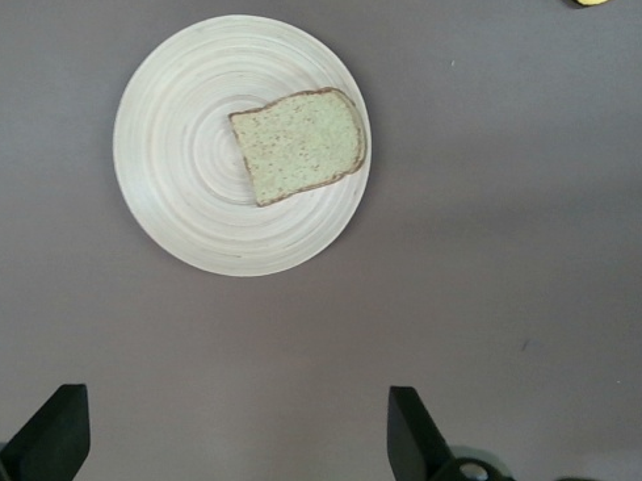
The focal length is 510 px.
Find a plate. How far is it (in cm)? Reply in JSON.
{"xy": [183, 179], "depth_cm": 62.2}
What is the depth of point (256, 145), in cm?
59.7
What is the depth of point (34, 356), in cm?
68.6
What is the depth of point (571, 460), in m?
0.699
